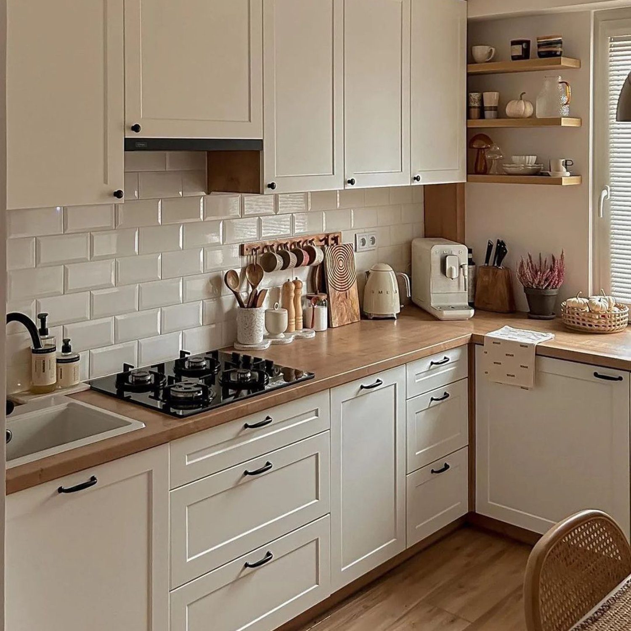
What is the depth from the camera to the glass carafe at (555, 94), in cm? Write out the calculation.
Opposite edges: (553, 75), (553, 118)
Real size parallel to the image plane ≈ 18.4 cm
Size in the image = 118 - 75 = 43 px
Focal length ≈ 840 px
Depth = focal length * real size / size in the image = 840 * 18.4 / 43 = 359.4 cm
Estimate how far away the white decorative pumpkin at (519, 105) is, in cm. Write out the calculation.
Opposite edges: (505, 109), (534, 109)
Real size parallel to the image plane ≈ 12.8 cm
Size in the image = 534 - 505 = 29 px
Depth = focal length * real size / size in the image = 840 * 12.8 / 29 = 370.8 cm
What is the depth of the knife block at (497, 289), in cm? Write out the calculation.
Opposite edges: (494, 266), (494, 312)
Real size parallel to the image plane ≈ 22.0 cm
Size in the image = 312 - 266 = 46 px
Depth = focal length * real size / size in the image = 840 * 22.0 / 46 = 401.7 cm
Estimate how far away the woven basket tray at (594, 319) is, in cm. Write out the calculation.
Opposite edges: (561, 320), (628, 317)
Real size parallel to the image plane ≈ 28.2 cm
Size in the image = sqrt((628 - 561)^2 + (320 - 317)^2) = 67 px
Depth = focal length * real size / size in the image = 840 * 28.2 / 67 = 353.6 cm
